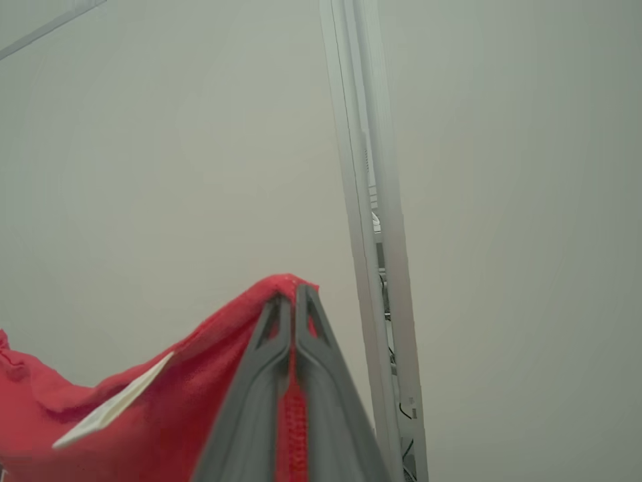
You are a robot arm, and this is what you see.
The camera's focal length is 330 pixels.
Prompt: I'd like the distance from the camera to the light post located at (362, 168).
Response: 18.6 in

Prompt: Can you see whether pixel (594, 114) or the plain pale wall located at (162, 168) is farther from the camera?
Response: the plain pale wall located at (162, 168)

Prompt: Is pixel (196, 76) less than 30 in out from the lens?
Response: yes

